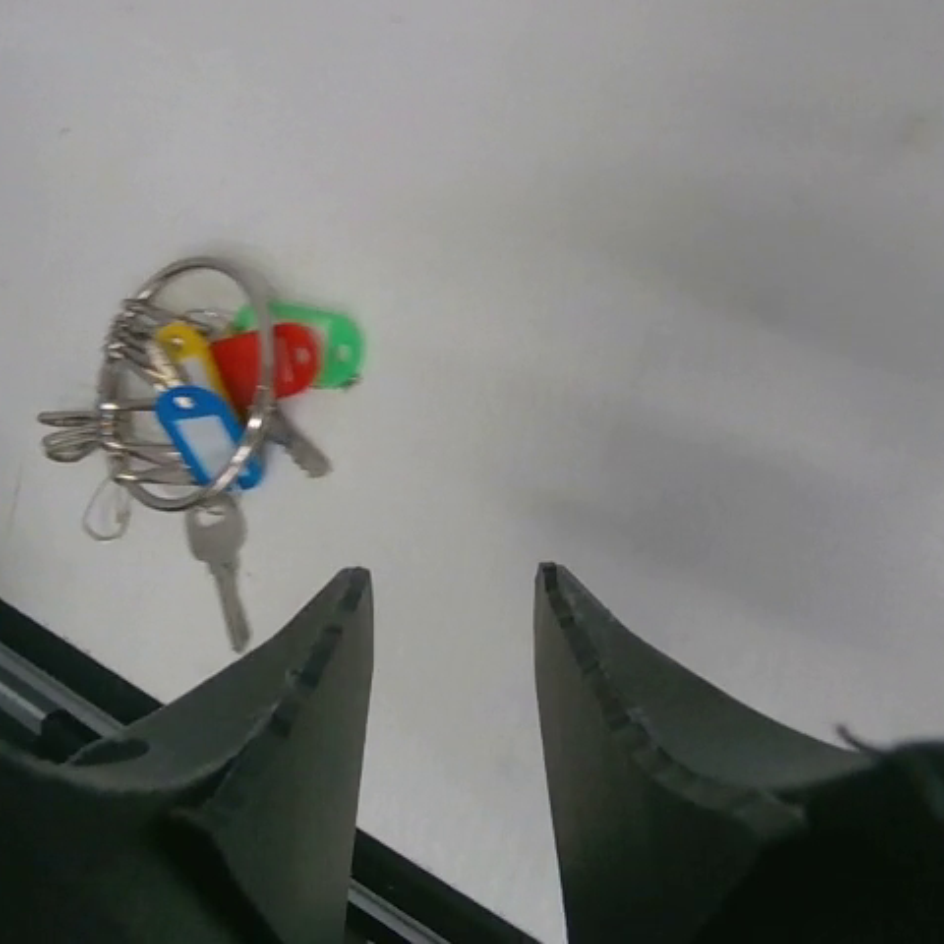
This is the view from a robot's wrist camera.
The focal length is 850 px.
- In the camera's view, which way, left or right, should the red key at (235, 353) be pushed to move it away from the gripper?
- left
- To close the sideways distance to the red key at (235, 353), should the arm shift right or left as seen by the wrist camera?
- left
